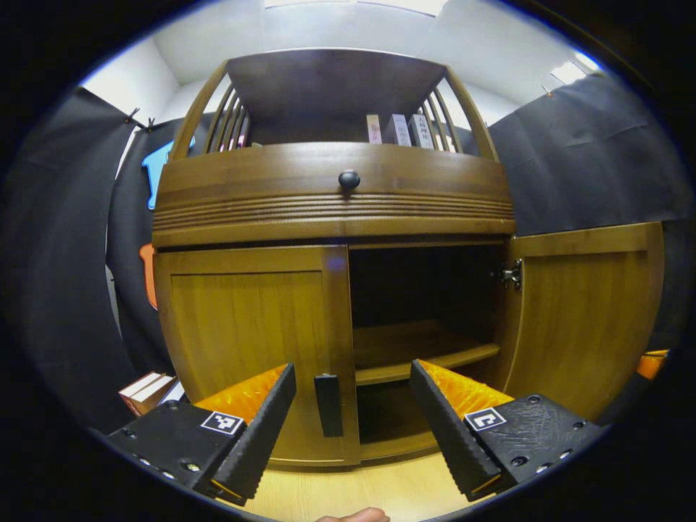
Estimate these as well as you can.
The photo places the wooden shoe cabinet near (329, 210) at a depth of 26.2 centimetres.
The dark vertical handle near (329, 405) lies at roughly 24.8 centimetres from the camera.
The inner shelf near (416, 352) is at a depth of 35.0 centimetres.
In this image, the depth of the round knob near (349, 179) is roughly 25.2 centimetres.
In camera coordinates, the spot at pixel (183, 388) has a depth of 23.0 centimetres.
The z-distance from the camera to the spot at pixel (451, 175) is 28.7 centimetres.
